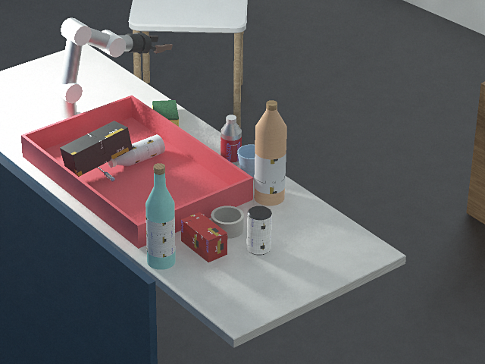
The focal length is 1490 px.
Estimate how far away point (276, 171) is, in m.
4.173
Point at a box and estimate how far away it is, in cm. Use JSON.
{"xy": [96, 148], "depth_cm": 427.1}
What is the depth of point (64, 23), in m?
4.448
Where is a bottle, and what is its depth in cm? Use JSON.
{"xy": [230, 140], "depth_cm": 435.5}
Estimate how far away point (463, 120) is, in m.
5.867
